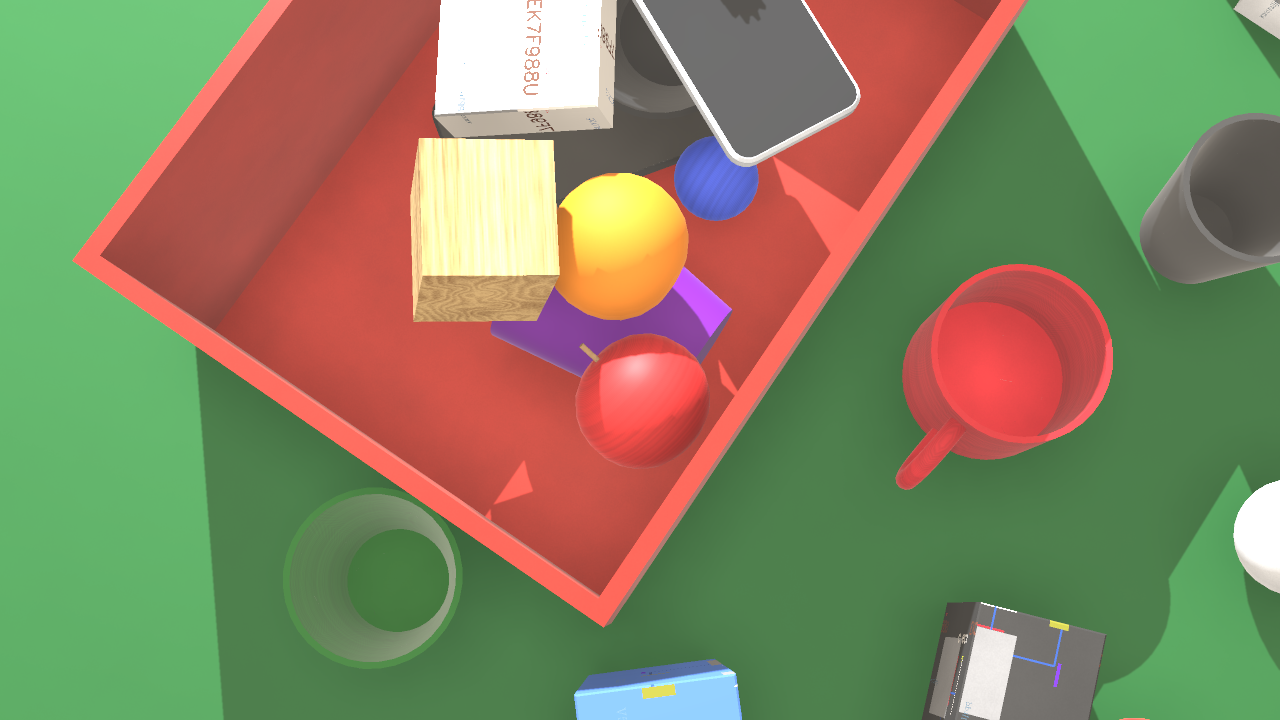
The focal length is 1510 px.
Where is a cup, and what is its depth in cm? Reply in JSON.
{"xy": [372, 578], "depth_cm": 75.5}
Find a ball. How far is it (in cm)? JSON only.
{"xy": [713, 181], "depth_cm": 74.6}
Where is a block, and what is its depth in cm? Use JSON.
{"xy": [483, 229], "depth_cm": 61.3}
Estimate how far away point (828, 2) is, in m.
0.805
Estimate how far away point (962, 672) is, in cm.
68.3
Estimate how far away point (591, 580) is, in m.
0.756
